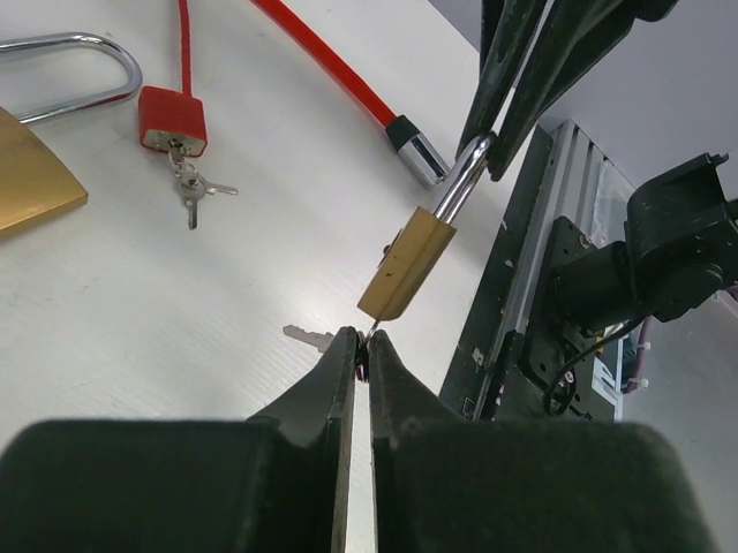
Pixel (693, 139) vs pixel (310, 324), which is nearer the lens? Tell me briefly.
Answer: Pixel (310, 324), by the look of it.
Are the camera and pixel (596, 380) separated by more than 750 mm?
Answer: nope
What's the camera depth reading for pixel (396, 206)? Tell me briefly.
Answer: Approximately 338 mm.
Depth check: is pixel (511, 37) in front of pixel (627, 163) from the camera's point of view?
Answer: yep
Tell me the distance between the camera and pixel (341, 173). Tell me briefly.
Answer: Close to 321 mm.
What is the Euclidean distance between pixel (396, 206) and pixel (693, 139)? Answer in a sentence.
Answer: My estimate is 460 mm.
